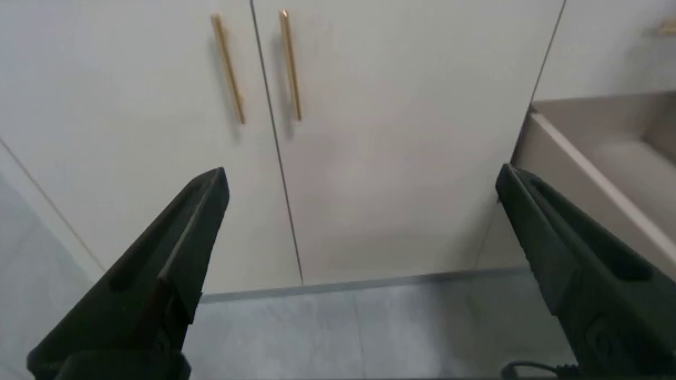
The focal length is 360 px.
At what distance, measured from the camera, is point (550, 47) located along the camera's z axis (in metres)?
0.507

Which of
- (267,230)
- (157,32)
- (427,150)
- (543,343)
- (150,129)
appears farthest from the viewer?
(543,343)

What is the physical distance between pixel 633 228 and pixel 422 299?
0.546 metres

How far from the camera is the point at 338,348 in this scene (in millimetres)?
813

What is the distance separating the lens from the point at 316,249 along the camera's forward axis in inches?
29.27

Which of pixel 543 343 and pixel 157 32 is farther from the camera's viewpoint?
pixel 543 343

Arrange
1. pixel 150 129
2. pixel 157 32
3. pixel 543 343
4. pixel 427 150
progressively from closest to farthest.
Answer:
pixel 157 32, pixel 150 129, pixel 427 150, pixel 543 343

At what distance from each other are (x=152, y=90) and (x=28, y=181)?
27.4 cm

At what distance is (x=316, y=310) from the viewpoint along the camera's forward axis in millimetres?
881

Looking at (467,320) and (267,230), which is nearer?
(267,230)

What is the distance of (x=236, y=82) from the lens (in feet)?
1.608

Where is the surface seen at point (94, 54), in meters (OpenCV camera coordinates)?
(-0.302, -0.168, 0.448)

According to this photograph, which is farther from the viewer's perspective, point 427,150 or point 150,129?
point 427,150

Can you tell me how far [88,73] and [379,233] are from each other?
538 millimetres

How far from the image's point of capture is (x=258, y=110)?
52.1 centimetres

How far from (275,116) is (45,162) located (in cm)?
35.4

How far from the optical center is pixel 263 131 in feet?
1.785

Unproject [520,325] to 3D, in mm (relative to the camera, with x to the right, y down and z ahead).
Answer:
(429, 319, 846)

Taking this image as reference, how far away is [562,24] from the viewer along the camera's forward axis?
488 mm

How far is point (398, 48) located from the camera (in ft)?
1.584

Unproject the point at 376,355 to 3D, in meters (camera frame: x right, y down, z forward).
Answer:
(0.084, 0.368, 0.802)

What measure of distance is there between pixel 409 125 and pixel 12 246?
649mm

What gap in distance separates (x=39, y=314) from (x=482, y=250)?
2.803 feet
